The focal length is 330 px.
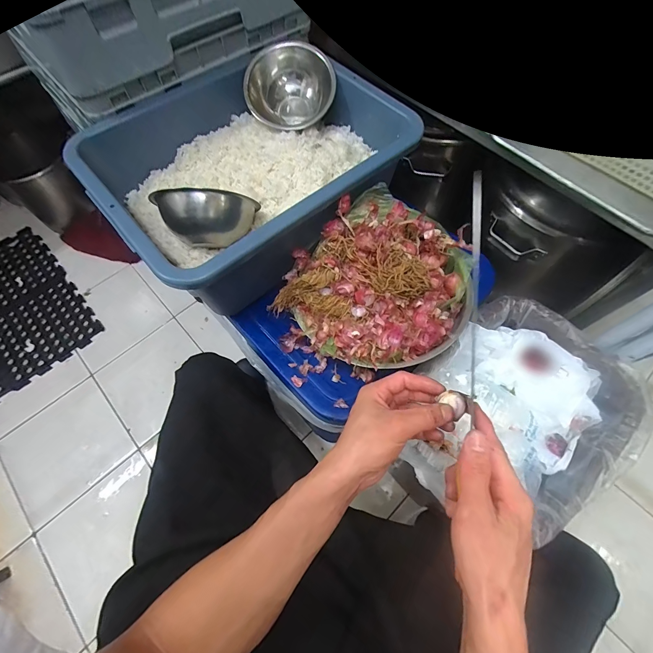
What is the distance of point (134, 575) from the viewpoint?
0.362m

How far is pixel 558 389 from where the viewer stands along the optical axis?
514mm

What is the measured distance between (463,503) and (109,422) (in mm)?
1094

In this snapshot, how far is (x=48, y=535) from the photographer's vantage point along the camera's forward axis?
0.876 m

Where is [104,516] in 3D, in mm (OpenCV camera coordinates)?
(-617, 526, 910)

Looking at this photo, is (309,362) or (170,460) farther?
(309,362)

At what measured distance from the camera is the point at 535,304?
567mm

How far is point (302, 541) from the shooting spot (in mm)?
294

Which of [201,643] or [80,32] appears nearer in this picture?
[201,643]

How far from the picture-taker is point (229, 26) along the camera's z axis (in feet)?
1.934

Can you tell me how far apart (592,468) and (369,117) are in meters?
0.674

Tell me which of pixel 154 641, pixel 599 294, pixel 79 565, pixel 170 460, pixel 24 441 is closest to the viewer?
pixel 154 641

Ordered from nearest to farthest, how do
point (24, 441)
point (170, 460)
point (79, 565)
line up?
point (170, 460) → point (79, 565) → point (24, 441)

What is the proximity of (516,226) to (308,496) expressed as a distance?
700 mm

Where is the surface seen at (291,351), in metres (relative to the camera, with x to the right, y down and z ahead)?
(-0.063, 0.044, 0.588)

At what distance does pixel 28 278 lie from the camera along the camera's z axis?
3.990 ft

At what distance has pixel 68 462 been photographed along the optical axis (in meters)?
0.978

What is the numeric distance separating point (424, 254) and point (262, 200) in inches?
11.95

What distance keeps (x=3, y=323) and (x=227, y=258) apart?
1.235m

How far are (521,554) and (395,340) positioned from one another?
265 millimetres

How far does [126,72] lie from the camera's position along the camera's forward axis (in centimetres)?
53.6

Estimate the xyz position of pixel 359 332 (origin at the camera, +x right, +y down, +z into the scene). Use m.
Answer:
(0.047, 0.008, 0.458)

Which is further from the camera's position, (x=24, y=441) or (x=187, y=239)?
(x=24, y=441)
